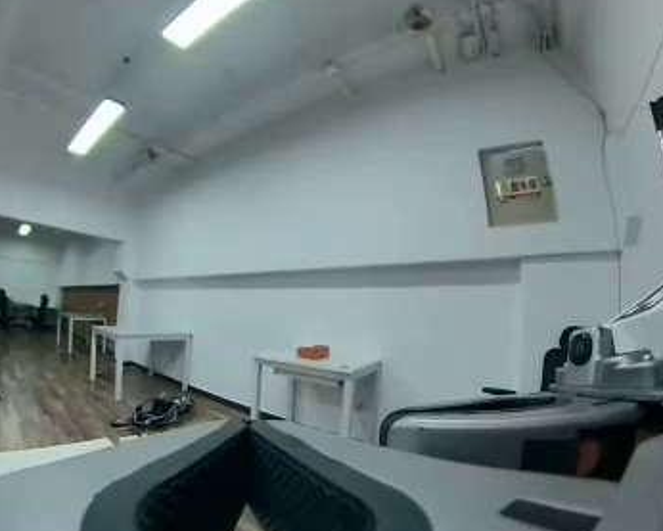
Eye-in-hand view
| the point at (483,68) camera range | 2.01 metres. |
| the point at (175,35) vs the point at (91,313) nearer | The point at (175,35). |
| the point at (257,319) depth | 2.72 metres. |
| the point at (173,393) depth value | 2.76 metres. |
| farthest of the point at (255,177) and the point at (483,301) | The point at (255,177). |
